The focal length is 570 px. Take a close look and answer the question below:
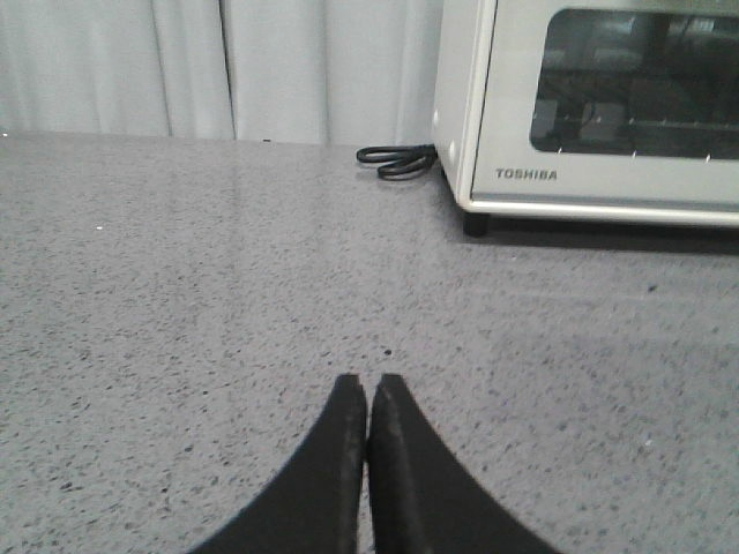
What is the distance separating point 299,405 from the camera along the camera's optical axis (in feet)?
0.795

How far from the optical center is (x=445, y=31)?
49.5cm

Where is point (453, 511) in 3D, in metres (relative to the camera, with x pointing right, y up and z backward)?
(0.010, -0.031, -0.068)

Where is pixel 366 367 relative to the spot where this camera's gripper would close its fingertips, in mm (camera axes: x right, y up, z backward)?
(-1, -21, -152)

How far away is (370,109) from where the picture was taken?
65.5 cm

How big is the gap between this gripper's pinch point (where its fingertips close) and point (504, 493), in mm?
114

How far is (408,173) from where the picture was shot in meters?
0.561

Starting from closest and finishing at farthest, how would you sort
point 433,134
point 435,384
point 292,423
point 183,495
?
point 183,495 < point 292,423 < point 435,384 < point 433,134

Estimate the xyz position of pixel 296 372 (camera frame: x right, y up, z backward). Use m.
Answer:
(-0.034, -0.055, -0.264)

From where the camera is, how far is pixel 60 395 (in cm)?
24.3

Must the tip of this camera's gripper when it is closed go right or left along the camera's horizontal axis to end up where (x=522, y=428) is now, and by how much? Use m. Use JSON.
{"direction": "right", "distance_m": 0.063}

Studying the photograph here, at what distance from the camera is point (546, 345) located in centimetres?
29.2

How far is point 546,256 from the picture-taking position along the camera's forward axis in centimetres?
39.4

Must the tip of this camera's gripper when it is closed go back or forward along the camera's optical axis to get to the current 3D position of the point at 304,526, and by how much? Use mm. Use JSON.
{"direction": "back", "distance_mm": 52}

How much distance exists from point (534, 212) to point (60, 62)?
1.776 feet

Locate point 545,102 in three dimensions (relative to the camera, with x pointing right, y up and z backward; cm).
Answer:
(11.2, 9.7, -36.5)

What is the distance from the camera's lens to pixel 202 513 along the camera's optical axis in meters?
0.192

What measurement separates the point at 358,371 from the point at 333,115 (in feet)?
1.480

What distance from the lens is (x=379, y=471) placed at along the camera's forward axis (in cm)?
8.7

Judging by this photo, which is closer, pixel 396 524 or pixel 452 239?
pixel 396 524

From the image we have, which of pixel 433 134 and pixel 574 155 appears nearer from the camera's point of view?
pixel 574 155

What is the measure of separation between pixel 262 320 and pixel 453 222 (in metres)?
0.198

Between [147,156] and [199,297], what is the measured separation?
12.13 inches

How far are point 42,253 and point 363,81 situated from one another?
39.4 centimetres

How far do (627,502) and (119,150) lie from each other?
1.816 ft

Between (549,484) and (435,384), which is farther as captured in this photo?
(435,384)

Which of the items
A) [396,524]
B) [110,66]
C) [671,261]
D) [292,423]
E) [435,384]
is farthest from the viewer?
[110,66]
